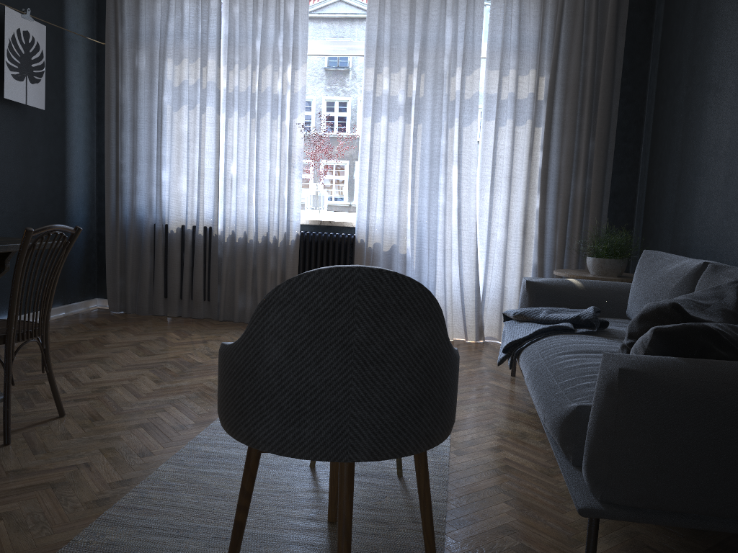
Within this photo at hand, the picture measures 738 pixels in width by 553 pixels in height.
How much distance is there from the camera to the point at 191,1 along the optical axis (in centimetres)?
485

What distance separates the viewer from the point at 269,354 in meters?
1.45

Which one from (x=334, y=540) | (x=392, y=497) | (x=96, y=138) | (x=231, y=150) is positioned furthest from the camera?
(x=96, y=138)

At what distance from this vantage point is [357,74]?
5115 mm

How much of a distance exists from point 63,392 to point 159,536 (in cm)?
155

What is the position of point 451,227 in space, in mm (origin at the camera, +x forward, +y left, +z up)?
(4695, -606, 438)

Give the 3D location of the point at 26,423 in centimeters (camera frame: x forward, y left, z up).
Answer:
(261, 140, -56)

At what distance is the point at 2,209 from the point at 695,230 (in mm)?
4304

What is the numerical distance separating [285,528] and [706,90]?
318 centimetres

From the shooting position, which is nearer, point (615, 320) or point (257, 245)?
point (615, 320)

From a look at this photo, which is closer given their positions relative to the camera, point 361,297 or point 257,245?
point 361,297

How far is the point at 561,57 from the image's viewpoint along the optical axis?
4.51 metres

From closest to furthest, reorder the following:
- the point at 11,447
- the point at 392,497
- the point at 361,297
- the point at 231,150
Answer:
the point at 361,297
the point at 392,497
the point at 11,447
the point at 231,150

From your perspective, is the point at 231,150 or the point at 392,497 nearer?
the point at 392,497

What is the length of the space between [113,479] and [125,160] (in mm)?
3582

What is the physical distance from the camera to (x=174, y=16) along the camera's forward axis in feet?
16.1

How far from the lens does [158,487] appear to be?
207 centimetres

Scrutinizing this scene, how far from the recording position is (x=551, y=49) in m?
4.52

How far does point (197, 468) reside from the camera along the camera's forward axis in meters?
2.24

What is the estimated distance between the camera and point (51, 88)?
4.67 meters

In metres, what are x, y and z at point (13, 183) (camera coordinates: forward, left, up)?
(4.34, 2.42, 0.70)

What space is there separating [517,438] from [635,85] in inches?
123

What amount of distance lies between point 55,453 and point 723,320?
2.30 m
